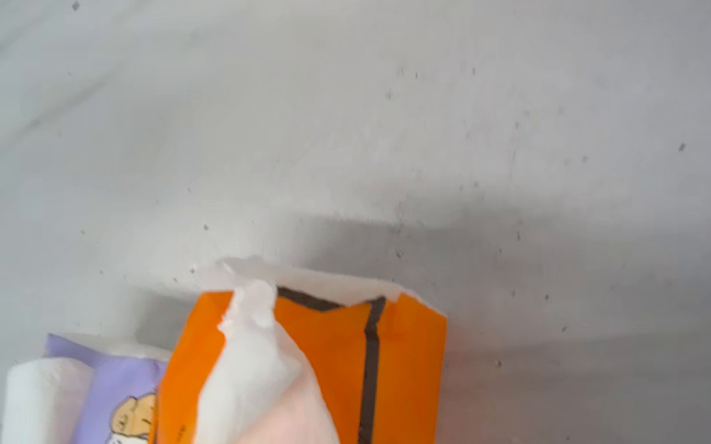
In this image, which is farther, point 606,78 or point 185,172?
point 185,172

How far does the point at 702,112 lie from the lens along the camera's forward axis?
188 millimetres

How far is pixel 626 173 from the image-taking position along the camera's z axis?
0.632 ft

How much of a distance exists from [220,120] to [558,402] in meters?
0.237

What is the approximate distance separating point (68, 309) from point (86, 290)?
0.78 inches

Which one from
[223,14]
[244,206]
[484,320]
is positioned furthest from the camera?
[223,14]

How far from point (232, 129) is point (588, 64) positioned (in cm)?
19.3

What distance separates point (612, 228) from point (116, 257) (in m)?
0.284

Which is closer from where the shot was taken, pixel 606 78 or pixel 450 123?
pixel 606 78

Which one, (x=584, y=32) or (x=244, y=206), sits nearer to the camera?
(x=584, y=32)

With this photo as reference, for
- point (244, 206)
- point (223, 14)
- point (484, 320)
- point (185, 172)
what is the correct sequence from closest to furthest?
point (484, 320), point (244, 206), point (185, 172), point (223, 14)

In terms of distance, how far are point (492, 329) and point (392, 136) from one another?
10.1cm

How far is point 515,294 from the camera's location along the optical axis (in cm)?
19.6

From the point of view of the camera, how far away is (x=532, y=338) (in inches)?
7.40

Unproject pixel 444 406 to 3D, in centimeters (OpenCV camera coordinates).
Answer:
(3.6, 7.1, 19.3)

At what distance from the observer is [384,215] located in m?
0.232

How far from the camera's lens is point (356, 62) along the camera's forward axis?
269 millimetres

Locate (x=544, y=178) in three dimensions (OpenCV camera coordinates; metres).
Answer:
(0.078, -0.016, 0.205)

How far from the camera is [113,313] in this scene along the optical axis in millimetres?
292

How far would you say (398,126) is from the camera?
0.244 metres

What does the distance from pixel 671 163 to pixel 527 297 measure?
6.9cm

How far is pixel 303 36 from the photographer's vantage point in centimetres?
29.3

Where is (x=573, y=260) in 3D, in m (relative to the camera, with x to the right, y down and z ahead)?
(0.084, 0.015, 0.191)
